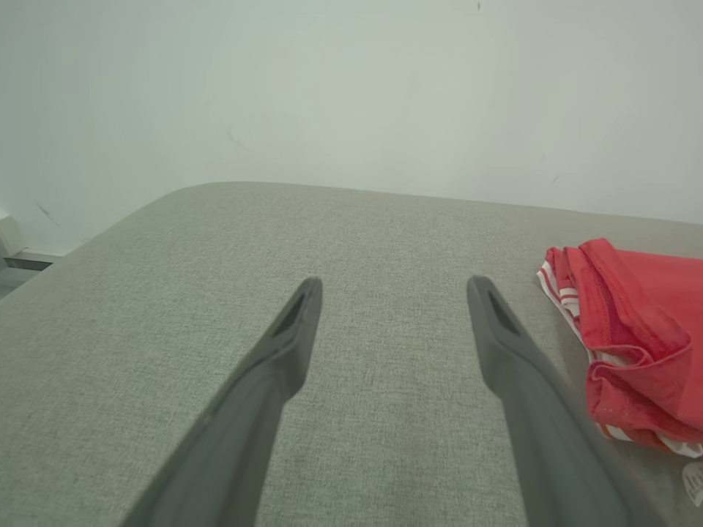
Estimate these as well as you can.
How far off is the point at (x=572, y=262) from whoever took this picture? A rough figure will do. about 26 cm
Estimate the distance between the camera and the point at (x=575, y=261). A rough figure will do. about 26 cm
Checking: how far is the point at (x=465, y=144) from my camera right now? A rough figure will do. about 61 cm
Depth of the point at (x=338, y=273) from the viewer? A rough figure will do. about 31 cm
